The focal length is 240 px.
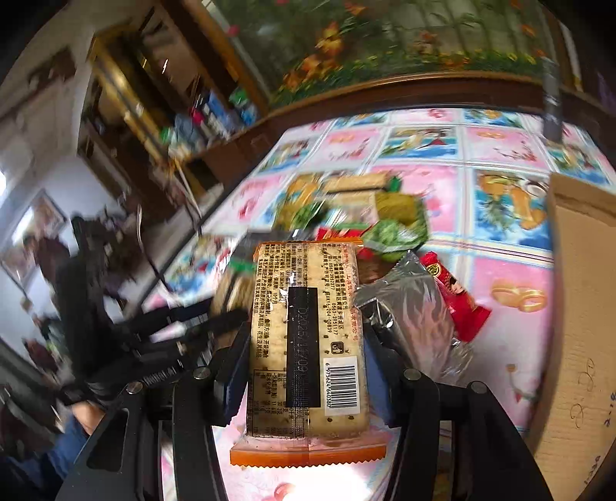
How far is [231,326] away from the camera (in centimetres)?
17.6

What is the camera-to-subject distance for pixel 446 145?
27.8 cm

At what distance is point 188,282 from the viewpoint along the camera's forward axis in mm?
339

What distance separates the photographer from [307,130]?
1.713ft

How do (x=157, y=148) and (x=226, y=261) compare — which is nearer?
(x=226, y=261)

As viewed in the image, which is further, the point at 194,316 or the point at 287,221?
the point at 287,221

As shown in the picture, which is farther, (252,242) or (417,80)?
(417,80)

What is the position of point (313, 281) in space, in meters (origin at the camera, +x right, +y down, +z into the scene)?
(0.005, 0.008, 0.122)

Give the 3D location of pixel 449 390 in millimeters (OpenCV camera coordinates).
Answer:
(54, 46, 67)

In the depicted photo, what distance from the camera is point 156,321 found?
189 millimetres

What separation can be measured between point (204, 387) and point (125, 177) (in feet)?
13.16

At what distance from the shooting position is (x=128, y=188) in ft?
9.16

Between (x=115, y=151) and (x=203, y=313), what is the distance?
3.86 metres

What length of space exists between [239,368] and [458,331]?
0.447 feet

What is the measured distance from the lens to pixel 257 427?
0.08 metres

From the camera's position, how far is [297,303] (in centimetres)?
11.6

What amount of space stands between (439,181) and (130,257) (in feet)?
11.24

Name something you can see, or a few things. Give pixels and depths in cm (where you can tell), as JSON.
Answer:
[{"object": "orange-edged pack", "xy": [308, 347], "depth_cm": 10.4}, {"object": "glossy pink-and-blue patterned desk", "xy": [512, 266]}, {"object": "cardboard box", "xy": [578, 328]}]
